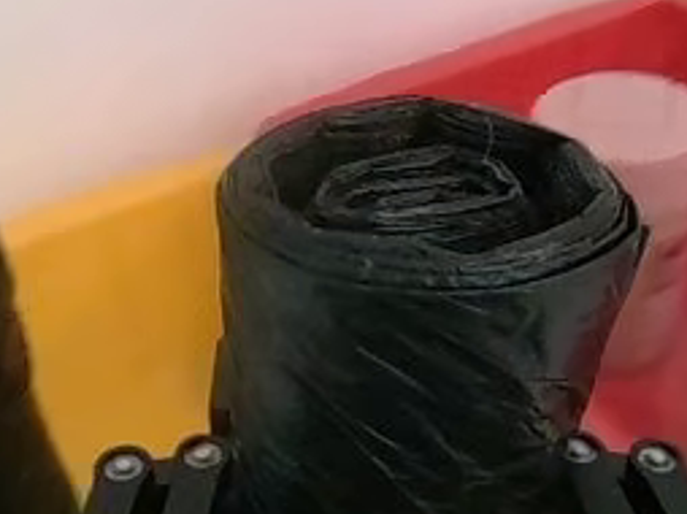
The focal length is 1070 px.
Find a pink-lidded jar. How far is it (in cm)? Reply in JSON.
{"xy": [647, 125], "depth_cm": 29.8}
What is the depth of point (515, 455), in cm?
13.0
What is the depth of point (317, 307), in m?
0.12
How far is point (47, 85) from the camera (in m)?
0.35
